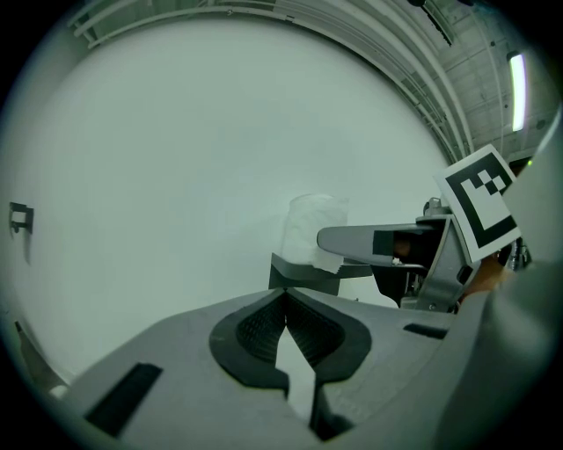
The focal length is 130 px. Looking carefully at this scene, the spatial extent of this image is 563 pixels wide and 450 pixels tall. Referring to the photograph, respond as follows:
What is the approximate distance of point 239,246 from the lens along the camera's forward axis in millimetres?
225

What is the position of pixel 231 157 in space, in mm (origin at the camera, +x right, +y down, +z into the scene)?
(-95, -127, 228)

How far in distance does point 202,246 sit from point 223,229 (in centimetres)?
4.7

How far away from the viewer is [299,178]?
0.867ft

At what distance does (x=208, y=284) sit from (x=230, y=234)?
9.9 cm

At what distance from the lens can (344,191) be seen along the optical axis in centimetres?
29.6

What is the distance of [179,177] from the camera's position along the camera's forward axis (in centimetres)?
20.0

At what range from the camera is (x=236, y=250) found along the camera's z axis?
223 millimetres

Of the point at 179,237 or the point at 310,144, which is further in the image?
the point at 310,144

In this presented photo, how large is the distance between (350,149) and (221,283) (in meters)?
0.440

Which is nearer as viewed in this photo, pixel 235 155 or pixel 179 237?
pixel 179 237

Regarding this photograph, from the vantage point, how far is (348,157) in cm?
30.8

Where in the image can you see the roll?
(314,228)

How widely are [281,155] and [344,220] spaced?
7.39 inches

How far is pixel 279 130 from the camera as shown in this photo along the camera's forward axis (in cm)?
25.9

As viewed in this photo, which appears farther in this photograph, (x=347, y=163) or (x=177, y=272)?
(x=347, y=163)

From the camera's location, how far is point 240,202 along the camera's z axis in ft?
0.753

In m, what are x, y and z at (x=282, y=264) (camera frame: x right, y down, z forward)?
(0.001, 0.054, 0.173)
